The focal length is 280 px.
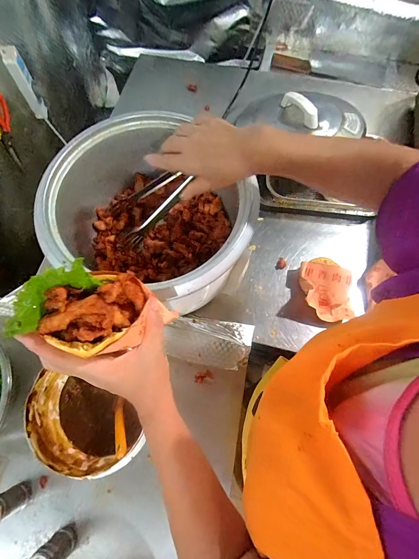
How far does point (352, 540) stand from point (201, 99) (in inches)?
44.31

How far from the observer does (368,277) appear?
620 mm

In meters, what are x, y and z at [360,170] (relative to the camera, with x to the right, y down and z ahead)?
(0.178, -0.128, 0.347)

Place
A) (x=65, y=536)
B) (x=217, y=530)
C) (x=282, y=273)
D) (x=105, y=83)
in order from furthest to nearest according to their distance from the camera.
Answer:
(x=105, y=83) > (x=282, y=273) > (x=65, y=536) > (x=217, y=530)

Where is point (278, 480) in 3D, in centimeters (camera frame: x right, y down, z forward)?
(5.8, 17.1, 23.4)

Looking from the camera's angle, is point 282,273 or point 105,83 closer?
point 282,273

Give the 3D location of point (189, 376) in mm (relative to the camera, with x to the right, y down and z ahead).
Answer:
(-40, 196, 557)

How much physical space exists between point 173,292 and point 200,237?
0.201 m

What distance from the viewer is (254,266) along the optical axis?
646 mm

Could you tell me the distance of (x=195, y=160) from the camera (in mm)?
358

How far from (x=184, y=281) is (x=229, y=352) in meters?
0.265

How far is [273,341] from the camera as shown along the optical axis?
0.593 meters

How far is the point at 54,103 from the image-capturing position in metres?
0.811

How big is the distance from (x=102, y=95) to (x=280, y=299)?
106.0 centimetres

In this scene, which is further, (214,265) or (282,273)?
(282,273)

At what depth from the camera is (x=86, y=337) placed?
0.225 m

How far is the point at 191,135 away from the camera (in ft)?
1.213

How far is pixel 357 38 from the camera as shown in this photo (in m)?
0.837

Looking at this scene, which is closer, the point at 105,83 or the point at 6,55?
the point at 6,55

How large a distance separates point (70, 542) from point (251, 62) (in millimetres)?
1333

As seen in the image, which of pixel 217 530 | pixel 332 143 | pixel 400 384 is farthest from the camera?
pixel 332 143

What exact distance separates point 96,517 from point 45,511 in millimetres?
93

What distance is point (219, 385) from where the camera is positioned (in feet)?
1.817
